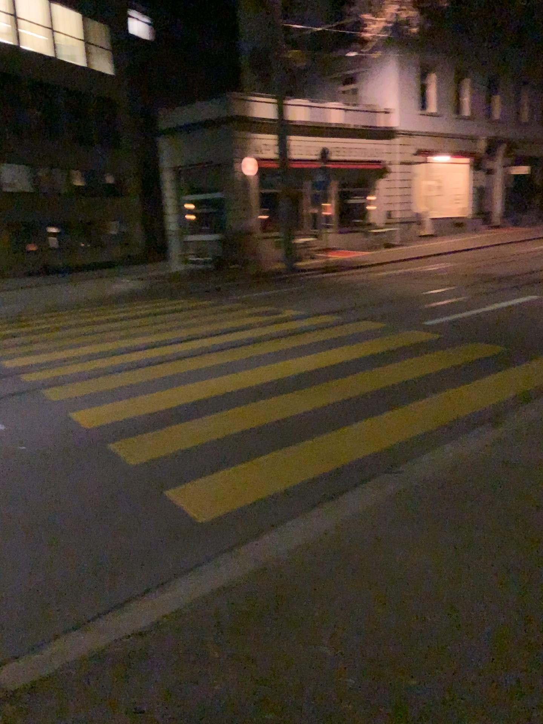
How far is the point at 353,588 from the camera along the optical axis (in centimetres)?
280

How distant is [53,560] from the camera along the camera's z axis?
10.9 feet

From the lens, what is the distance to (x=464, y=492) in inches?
147

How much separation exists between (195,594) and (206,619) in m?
0.25

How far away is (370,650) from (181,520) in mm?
1646

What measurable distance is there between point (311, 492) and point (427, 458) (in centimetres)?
96

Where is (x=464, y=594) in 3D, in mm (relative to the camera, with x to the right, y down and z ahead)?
(865, 1072, 2689)

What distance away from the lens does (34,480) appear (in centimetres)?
425

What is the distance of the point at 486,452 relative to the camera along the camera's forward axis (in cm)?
433

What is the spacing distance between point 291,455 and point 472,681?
8.16 ft

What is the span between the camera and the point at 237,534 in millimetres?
3494

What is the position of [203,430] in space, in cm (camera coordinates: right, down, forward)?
(-55, 63, 497)

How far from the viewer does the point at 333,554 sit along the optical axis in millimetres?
3131

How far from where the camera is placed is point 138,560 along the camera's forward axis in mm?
3281

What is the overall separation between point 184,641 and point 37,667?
59 centimetres

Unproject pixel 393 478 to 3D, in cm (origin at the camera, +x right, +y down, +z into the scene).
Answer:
(83, 84, 409)

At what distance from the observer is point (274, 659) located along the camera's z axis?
233cm
